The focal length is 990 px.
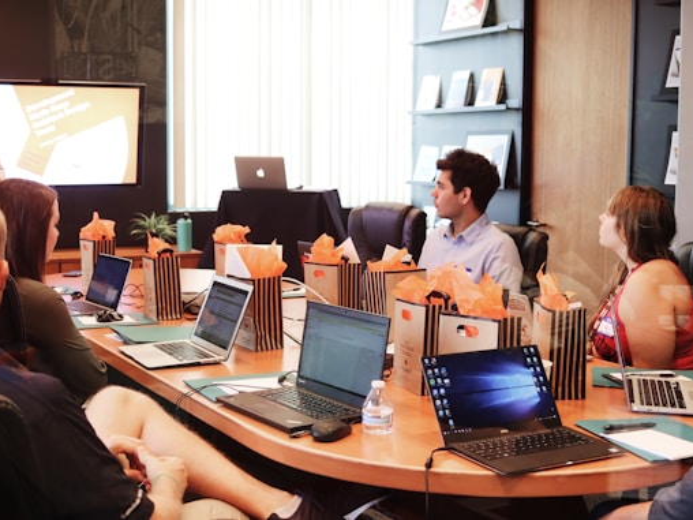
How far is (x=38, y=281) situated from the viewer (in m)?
2.86

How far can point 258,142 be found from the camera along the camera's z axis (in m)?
7.54

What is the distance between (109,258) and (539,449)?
241 cm

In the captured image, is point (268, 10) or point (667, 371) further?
point (268, 10)

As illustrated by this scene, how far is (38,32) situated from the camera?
644 cm

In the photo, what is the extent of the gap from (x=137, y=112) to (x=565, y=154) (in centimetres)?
280

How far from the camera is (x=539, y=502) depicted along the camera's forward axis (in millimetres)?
2285

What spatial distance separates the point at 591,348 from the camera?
304cm

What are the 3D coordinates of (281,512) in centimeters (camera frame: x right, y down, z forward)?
(-15, 60, 236)

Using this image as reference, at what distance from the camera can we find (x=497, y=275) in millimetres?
3913

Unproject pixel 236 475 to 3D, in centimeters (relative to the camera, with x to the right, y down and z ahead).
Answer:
(-27, 52, 241)

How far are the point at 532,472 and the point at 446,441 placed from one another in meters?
0.21

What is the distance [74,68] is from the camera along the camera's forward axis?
6.57 meters

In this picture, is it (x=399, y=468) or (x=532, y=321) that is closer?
(x=399, y=468)

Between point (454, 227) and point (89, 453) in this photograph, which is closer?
point (89, 453)

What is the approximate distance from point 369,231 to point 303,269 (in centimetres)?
131

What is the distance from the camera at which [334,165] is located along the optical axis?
787cm

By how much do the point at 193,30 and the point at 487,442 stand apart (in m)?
5.62

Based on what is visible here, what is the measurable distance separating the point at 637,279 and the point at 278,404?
133 cm

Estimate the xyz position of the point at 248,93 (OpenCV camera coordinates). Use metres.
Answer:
(-0.73, -1.25, 7.47)

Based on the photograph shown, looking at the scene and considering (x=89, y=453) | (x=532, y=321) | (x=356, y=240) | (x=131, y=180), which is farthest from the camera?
(x=131, y=180)

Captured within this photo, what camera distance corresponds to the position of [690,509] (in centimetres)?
173

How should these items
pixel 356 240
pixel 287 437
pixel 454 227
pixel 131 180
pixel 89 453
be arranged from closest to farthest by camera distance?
pixel 89 453 < pixel 287 437 < pixel 454 227 < pixel 356 240 < pixel 131 180
